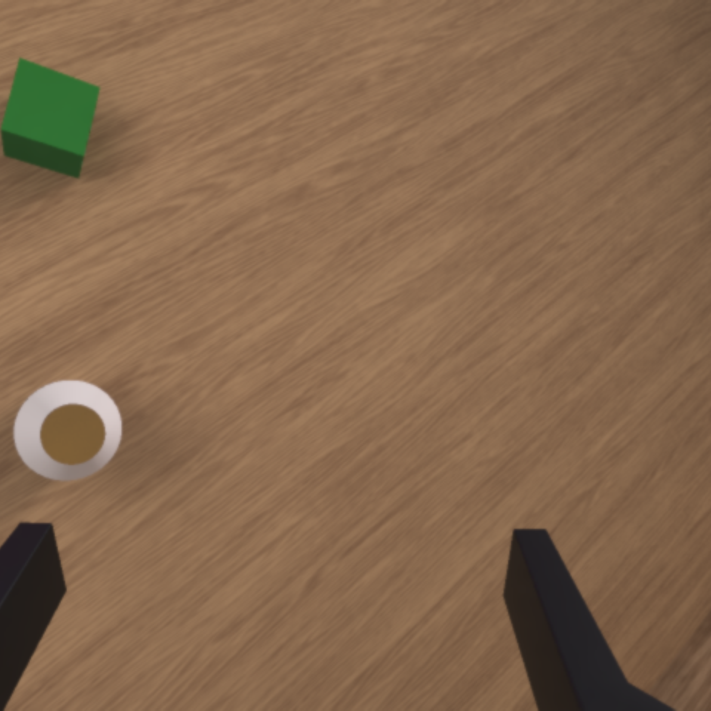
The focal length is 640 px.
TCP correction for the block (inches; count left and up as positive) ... (6.7, 2.0)
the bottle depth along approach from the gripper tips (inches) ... 7.1
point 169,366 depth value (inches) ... 18.3
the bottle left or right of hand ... left
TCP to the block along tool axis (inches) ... 12.9
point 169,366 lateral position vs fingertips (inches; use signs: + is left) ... 4.5
